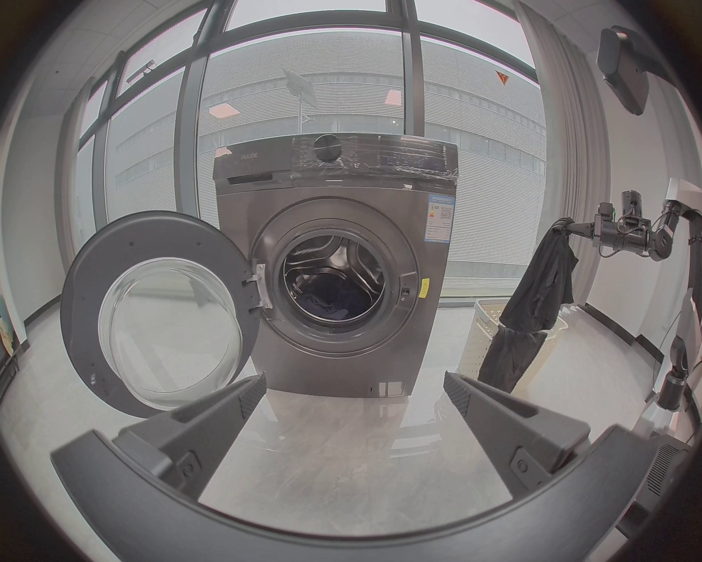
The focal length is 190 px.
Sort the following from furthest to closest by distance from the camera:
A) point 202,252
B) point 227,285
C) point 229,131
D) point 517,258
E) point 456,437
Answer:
1. point 517,258
2. point 229,131
3. point 456,437
4. point 227,285
5. point 202,252

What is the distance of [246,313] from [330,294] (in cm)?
38.2

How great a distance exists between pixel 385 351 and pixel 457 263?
1026mm

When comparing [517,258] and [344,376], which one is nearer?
[344,376]

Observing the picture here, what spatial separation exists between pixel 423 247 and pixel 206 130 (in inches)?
61.73

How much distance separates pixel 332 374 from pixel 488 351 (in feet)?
1.76

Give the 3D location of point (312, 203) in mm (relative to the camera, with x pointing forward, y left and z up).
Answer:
(401, 85, 172)

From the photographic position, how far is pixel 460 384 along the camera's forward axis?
3.18 inches

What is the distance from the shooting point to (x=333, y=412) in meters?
0.60

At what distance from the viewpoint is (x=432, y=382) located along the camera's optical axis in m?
0.72

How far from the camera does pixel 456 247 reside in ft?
3.96

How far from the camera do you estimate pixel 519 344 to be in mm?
426

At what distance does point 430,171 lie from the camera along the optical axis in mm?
354

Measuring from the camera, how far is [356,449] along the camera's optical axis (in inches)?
18.58

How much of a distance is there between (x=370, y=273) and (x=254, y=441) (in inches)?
29.38

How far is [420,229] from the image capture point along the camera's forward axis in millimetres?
413

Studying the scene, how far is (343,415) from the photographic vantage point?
0.59 m

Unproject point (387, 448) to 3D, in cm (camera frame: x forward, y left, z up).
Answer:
(47.1, -11.9, -53.8)

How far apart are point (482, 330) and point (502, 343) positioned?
0.400 feet

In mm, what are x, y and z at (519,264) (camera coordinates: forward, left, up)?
(1256, -1428, 133)

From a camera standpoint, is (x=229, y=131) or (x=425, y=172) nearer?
(x=425, y=172)

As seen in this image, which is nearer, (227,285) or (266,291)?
(227,285)

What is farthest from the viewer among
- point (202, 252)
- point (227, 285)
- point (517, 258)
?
point (517, 258)
